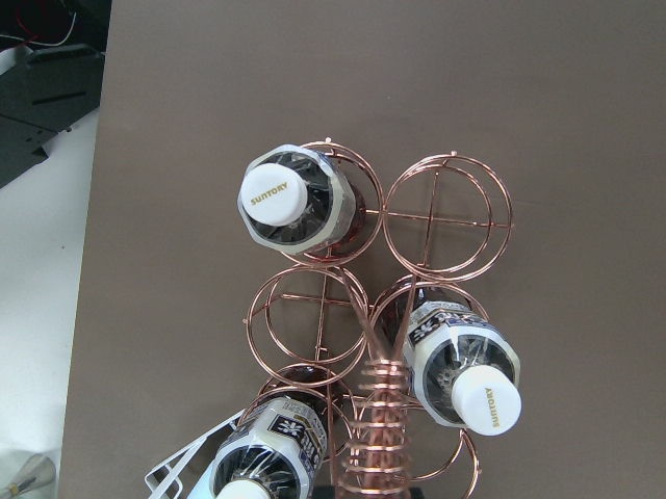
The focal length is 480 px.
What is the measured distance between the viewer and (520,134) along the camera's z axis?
43.4 cm

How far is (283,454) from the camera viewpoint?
0.947 feet

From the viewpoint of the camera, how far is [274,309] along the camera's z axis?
456mm

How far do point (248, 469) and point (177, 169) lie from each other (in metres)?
0.29

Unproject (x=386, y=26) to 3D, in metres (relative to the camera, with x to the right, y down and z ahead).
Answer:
(0.048, -0.206, 0.440)

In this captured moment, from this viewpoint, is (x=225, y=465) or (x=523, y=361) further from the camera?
(x=523, y=361)

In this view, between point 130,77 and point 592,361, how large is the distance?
50.2 cm

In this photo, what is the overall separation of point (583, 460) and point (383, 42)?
42.2 centimetres

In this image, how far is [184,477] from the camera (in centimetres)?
45.8

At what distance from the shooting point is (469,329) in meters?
0.29

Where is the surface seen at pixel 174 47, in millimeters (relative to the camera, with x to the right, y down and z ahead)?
(-150, -193, 455)

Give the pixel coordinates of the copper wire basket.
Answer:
[382, 415]

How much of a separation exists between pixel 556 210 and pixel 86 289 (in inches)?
17.55

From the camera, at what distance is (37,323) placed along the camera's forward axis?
578mm

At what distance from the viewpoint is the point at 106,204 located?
1.524ft

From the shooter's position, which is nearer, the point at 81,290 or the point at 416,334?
the point at 416,334

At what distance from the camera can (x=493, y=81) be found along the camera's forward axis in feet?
1.43

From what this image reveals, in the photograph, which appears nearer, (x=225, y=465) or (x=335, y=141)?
(x=225, y=465)
